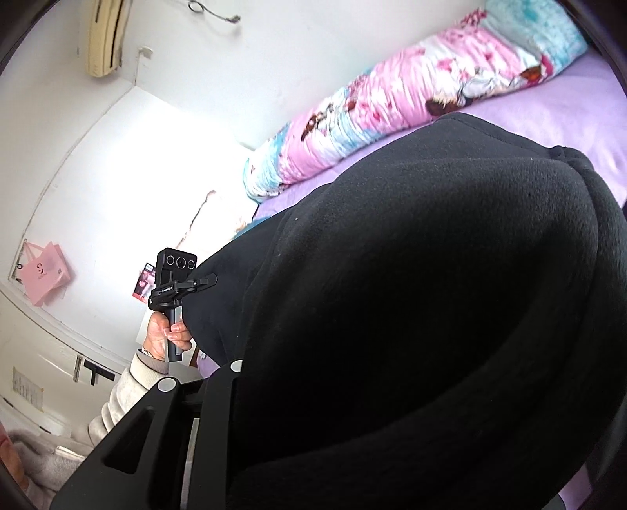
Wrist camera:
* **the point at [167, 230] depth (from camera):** 128.9 centimetres.
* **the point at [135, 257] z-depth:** 117.5 centimetres.
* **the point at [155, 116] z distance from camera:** 123.0 centimetres.
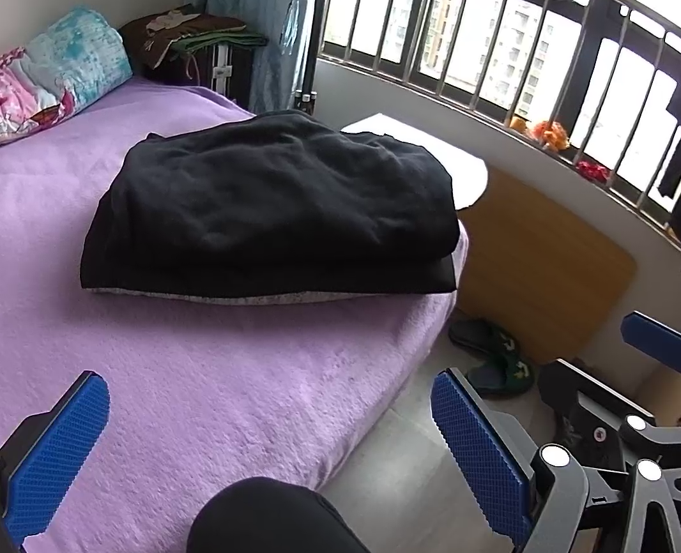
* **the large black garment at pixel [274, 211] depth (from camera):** 51.5 centimetres.
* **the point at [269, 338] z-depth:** 53.1 centimetres.
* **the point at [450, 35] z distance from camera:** 114.1 centimetres.
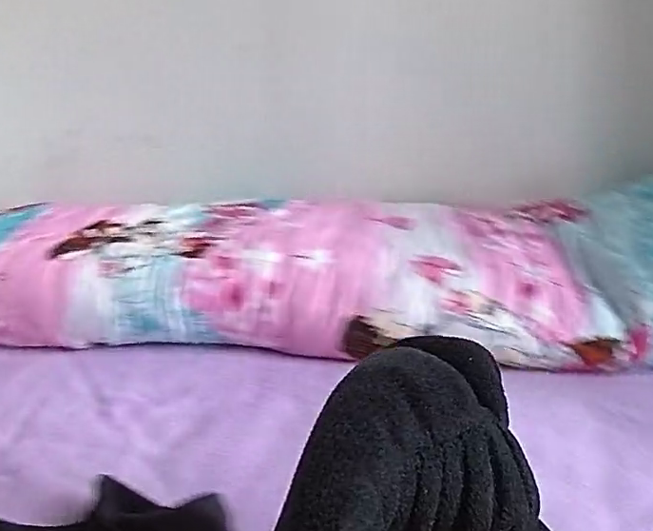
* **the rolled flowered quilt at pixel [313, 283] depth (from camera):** 91.0 centimetres.
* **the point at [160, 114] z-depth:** 130.7 centimetres.
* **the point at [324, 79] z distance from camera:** 122.1 centimetres.
